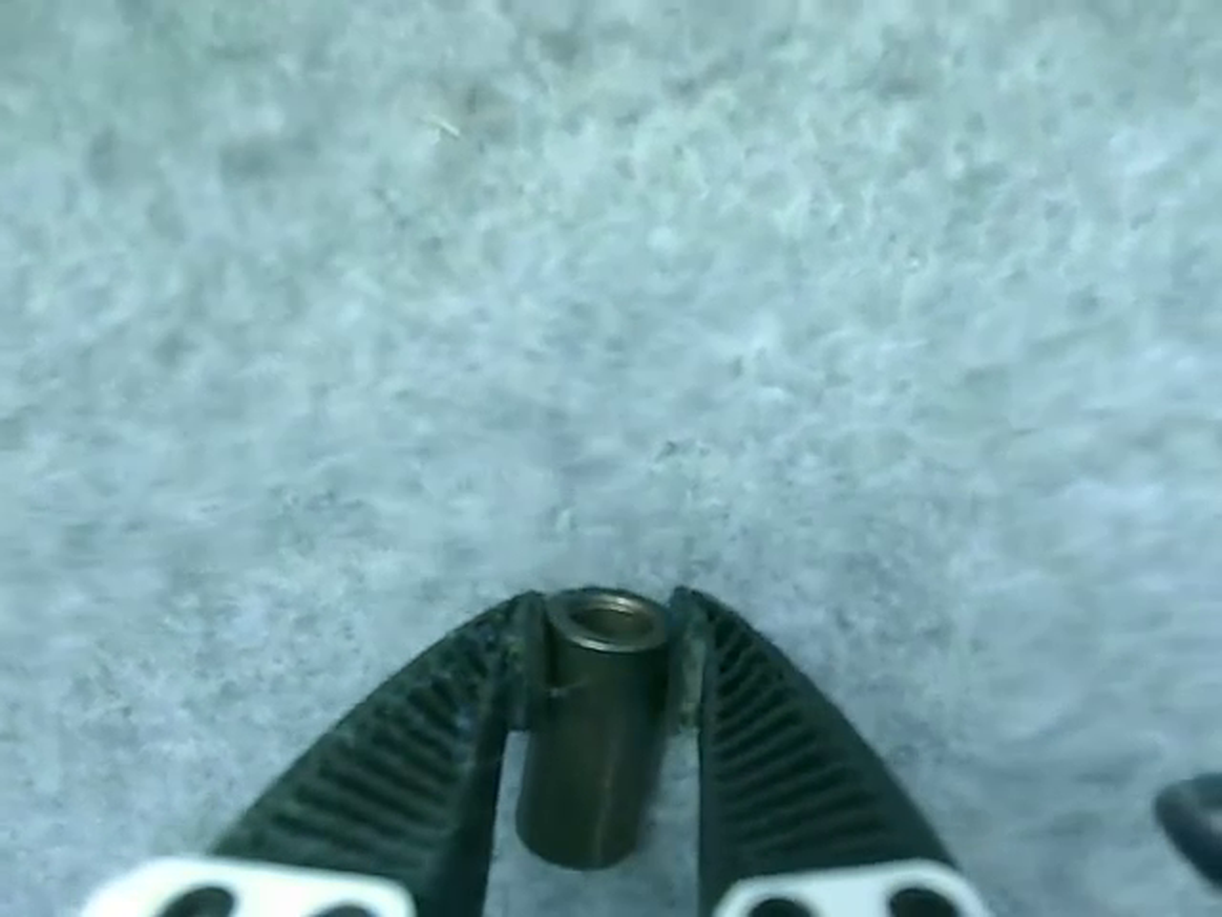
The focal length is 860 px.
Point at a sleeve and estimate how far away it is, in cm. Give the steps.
Location: (590, 767)
Edge pixels: (579, 867), (610, 588)
Apparent span = √((610 - 579)² + (867 - 588)²) = 281 px
True span ≈ 3.6 cm
Depth = focal length × true span / apparent span = 860 × 3.6 / 281 = 11.0 cm
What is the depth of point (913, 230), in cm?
10.0
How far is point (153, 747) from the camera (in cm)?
14.5
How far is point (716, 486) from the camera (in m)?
0.112
